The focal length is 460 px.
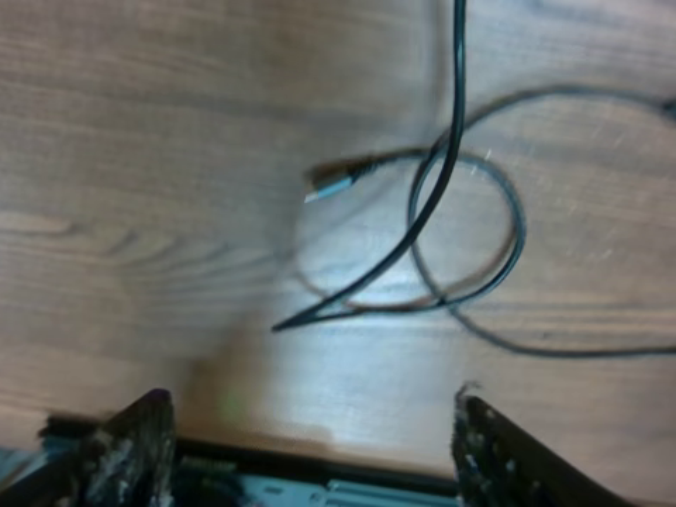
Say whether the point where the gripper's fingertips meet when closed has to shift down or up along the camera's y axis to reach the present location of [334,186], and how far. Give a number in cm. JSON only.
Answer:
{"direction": "up", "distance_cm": 7.2}

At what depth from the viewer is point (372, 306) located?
30.6 cm

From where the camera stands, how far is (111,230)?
0.948 feet

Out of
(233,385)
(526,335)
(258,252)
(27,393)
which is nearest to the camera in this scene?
(258,252)

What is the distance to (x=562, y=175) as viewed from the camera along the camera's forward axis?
252mm

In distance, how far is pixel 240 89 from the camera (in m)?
0.24

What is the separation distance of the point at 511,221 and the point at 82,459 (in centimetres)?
25.1

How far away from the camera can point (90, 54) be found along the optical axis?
0.765 feet

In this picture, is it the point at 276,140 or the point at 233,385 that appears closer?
the point at 276,140

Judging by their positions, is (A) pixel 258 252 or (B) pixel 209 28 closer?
(B) pixel 209 28

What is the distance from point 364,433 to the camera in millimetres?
375

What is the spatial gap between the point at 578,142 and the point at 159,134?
0.741 feet

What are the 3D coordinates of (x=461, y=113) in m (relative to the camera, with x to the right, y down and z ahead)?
(0.062, -0.071, 0.235)

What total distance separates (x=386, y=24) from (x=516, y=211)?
0.408ft

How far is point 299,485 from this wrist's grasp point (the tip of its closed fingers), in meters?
0.32

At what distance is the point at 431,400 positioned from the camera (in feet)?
1.15

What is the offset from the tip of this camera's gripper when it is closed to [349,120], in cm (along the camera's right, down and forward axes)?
(1.1, -10.4, 14.8)

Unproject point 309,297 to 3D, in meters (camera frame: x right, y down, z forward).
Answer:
(-0.020, 0.030, 0.306)

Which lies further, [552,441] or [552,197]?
[552,441]

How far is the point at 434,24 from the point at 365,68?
37 millimetres

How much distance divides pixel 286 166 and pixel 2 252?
0.21 m

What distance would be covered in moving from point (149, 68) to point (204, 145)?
0.05 metres

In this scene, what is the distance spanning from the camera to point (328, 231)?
0.28 metres

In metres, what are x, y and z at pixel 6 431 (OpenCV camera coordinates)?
(-0.311, 0.167, 0.412)

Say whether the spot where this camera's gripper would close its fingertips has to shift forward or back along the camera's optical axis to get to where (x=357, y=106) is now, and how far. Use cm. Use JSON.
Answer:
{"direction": "forward", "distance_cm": 14.4}

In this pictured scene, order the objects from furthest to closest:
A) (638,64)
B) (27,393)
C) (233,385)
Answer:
(27,393) → (233,385) → (638,64)

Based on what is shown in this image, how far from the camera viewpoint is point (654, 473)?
1.232 feet
